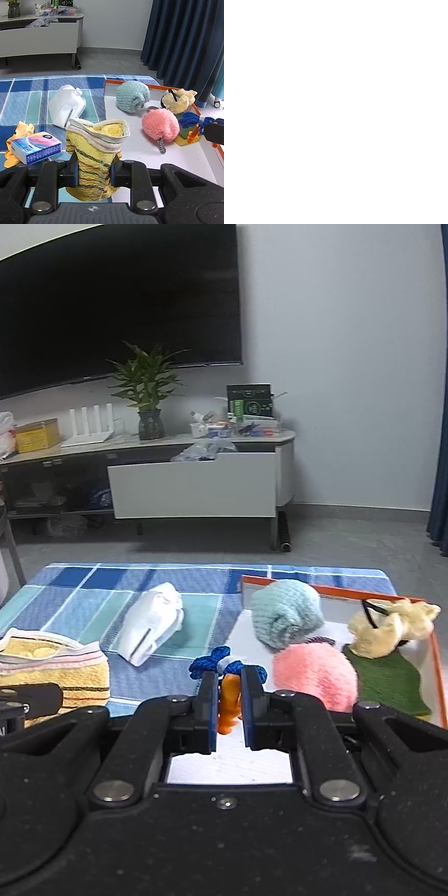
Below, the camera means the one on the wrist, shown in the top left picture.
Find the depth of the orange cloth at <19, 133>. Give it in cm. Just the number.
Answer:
29.0
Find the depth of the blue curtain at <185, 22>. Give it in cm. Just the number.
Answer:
111.3
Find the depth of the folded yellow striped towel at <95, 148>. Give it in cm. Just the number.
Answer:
11.9
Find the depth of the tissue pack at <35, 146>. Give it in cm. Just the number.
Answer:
25.4
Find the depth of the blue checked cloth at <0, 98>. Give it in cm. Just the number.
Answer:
39.8
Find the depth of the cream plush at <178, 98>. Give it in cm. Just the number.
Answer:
42.3
